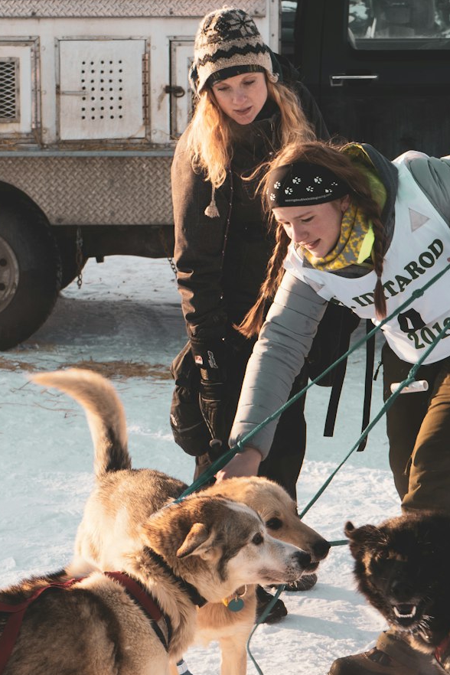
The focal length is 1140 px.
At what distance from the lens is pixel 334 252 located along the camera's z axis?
2.93 metres

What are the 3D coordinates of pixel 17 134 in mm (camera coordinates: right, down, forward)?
(-1226, -1199, 6890)

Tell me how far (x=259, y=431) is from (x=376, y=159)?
2.56ft

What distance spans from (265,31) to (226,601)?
453cm

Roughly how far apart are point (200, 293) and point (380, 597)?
4.62 ft

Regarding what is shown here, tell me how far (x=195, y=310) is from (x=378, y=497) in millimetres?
1616

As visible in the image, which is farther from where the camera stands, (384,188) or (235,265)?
(235,265)

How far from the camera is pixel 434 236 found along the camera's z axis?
3.10 m

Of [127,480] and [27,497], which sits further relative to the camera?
[27,497]

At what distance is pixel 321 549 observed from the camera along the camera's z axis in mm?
2848

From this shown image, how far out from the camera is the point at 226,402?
383cm

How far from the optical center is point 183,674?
11.3 ft

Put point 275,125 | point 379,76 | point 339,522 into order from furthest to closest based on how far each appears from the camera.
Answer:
point 379,76
point 339,522
point 275,125

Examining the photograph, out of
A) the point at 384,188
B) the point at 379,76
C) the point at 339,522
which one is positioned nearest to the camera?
the point at 384,188

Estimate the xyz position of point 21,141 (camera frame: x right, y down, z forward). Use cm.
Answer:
(-121, -116, 690)

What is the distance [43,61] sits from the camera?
681 centimetres

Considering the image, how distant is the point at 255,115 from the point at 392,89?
11.3 feet

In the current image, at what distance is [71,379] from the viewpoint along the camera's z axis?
3086mm

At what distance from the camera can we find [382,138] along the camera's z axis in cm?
690

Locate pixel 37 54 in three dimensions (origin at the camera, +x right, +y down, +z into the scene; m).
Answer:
(-1.09, -1.64, 6.80)

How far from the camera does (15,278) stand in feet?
23.3

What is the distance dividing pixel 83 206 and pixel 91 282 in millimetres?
2962

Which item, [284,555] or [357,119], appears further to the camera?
[357,119]
